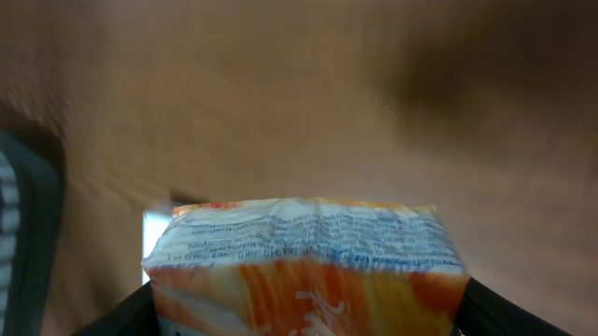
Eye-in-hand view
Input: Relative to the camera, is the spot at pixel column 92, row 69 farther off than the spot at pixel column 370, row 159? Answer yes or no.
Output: Yes
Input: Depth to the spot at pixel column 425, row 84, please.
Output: Around 18.2 cm
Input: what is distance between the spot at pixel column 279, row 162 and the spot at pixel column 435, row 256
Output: Around 17.1 cm
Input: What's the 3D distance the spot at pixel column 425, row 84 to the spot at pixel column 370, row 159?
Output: Around 5.6 cm
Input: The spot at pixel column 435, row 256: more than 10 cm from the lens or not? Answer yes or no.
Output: No
